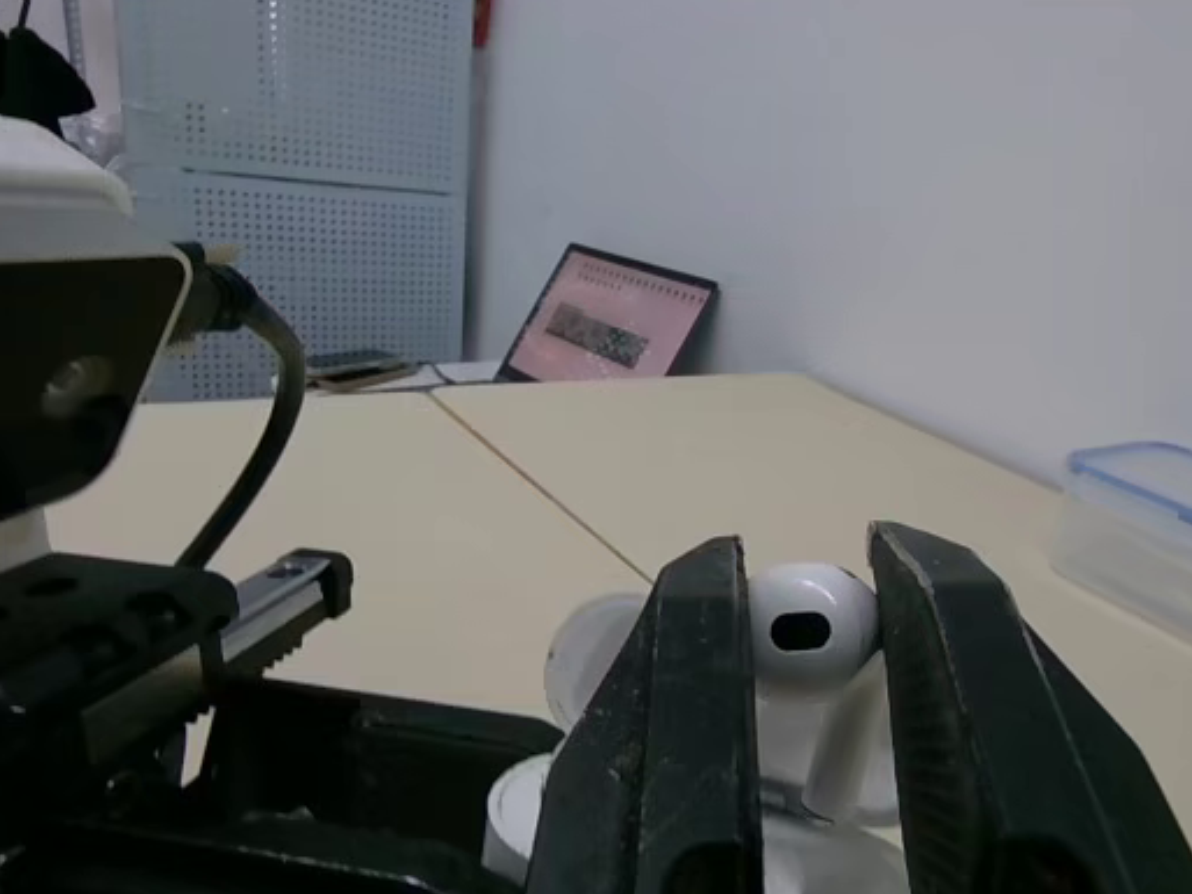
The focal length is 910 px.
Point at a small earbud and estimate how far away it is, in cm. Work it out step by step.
Position in the image: (812, 611)
Edge pixels: (813, 565), (813, 697)
Span in pixels = 697 - 565 = 132 px
Actual span ≈ 1.4 cm
Distance from the camera = focal length × actual span / span in pixels = 910 × 1.4 / 132 = 9.7 cm
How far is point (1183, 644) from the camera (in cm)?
50.0
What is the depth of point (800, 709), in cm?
9.6
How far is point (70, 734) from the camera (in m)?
0.105
